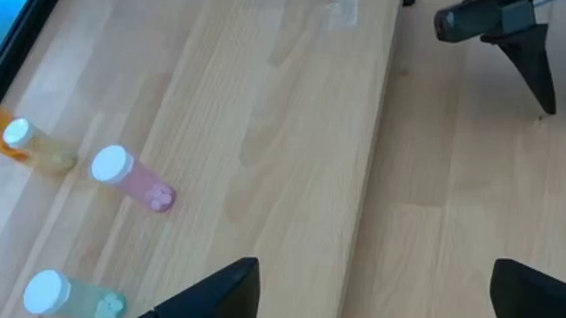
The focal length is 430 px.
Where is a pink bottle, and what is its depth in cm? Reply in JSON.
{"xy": [120, 170], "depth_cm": 28.3}
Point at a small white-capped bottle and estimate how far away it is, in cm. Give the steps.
Pixel: (57, 294)
Edge pixels: (26, 289), (125, 302)
Span in the image = √((125 − 26)² + (302 − 289)²) = 100 px
Real span ≈ 6.4 cm
Depth = focal length × real span / span in the image = 430 × 6.4 / 100 = 27.5 cm
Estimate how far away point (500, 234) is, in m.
0.31
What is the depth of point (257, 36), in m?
0.38
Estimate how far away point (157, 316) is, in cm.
7.3
